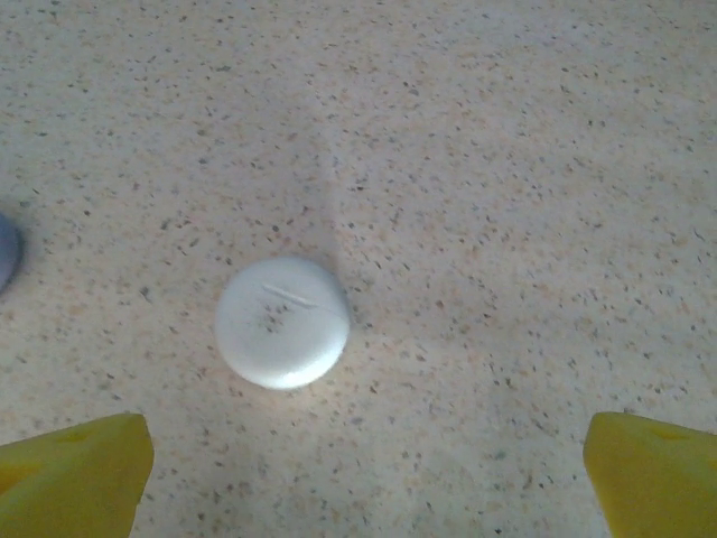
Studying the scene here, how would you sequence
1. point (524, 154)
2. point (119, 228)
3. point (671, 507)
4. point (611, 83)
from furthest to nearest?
point (611, 83) > point (524, 154) > point (119, 228) > point (671, 507)

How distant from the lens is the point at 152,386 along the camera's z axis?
0.16 meters

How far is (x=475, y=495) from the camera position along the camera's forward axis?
0.499ft

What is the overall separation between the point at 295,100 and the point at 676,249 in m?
0.20

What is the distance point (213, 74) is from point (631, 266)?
0.23 m

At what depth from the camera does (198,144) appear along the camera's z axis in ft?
0.69

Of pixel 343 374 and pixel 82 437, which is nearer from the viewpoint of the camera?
pixel 82 437

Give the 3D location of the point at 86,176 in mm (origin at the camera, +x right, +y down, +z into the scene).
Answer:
(-124, -44, 197)

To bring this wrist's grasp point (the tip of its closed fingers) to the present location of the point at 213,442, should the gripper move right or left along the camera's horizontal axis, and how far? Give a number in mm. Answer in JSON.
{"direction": "left", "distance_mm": 53}

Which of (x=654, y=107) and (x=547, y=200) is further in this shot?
(x=654, y=107)

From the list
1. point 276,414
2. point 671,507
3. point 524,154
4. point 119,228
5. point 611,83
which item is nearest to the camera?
point 671,507

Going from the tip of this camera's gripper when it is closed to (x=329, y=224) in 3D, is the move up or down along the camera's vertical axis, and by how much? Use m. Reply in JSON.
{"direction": "up", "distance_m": 0.056}

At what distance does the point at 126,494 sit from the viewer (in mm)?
85

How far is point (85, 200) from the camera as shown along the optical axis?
192mm

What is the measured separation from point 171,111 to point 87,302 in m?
0.10

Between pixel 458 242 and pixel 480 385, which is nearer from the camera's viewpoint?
pixel 480 385

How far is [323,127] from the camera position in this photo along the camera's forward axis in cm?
21.7

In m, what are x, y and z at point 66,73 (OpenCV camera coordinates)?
(-0.151, -0.103, 0.223)

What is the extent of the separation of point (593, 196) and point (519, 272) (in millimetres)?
60

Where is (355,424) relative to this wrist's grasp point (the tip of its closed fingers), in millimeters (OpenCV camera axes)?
(-3, 20, 67)

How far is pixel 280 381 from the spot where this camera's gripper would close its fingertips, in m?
0.06

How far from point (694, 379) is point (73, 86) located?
0.31 m

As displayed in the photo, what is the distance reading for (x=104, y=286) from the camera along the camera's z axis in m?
0.18

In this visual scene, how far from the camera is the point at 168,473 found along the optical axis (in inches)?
5.87

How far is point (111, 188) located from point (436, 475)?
181 millimetres

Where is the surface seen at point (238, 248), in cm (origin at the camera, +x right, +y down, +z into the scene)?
(-5.2, -1.1, 18.7)

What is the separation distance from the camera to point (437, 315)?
179 mm
